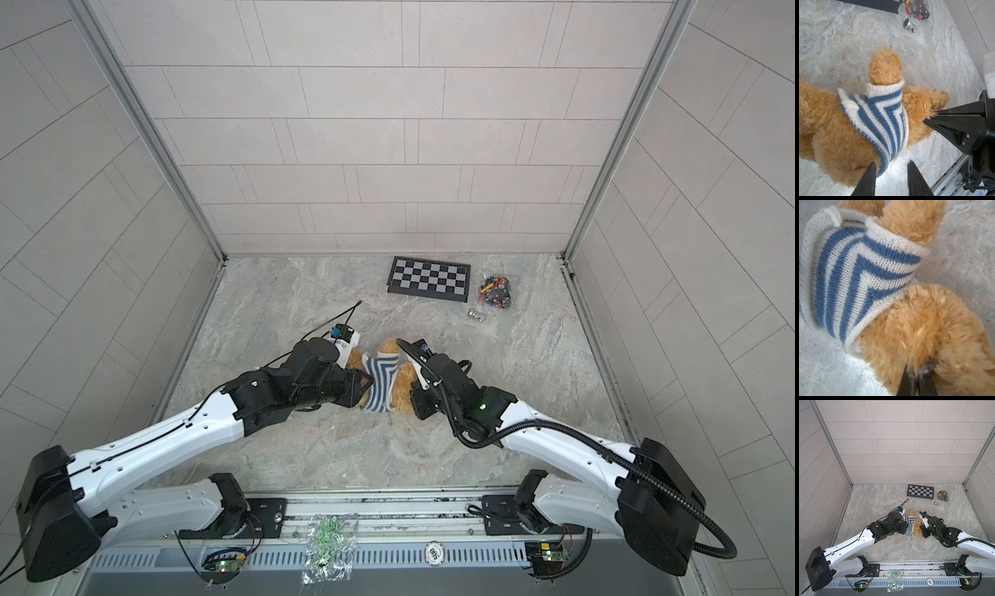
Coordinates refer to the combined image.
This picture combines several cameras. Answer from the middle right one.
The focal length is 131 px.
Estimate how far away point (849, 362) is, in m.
0.214
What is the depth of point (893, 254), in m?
0.088
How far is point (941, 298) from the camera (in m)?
0.094
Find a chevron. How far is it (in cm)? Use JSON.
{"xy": [846, 275], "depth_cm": 9.9}
